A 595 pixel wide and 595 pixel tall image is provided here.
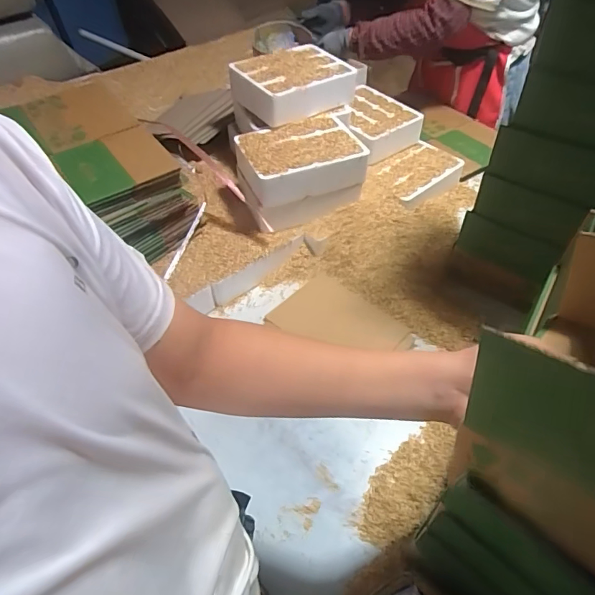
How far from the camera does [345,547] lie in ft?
2.101

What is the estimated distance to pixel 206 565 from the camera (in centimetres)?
33.8

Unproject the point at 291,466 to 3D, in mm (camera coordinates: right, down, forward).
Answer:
(-9, 280, 725)

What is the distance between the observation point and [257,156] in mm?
949

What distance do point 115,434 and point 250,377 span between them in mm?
157

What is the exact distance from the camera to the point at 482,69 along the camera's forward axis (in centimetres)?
138.5

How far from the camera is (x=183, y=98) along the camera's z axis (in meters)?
1.418

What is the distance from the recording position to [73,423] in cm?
24.5

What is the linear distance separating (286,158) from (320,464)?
602mm

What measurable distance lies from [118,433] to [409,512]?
52.7cm

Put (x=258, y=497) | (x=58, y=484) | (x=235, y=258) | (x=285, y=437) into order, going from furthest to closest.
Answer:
(x=235, y=258)
(x=285, y=437)
(x=258, y=497)
(x=58, y=484)

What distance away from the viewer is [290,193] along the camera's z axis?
0.935m

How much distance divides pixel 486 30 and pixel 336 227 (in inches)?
32.66

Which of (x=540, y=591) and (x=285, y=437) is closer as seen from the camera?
(x=540, y=591)

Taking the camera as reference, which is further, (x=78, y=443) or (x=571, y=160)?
(x=571, y=160)

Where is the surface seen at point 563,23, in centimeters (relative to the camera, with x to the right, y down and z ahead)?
(35.4, -36.4, 61.0)

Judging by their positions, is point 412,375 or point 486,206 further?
point 486,206

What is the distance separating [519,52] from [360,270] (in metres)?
0.944

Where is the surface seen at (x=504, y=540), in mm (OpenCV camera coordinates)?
(176, 206, 365)

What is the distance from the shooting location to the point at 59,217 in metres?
0.287

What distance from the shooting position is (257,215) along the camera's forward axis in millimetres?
974

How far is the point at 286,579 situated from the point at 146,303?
48.6cm

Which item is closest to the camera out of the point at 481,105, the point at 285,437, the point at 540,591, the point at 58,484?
the point at 58,484
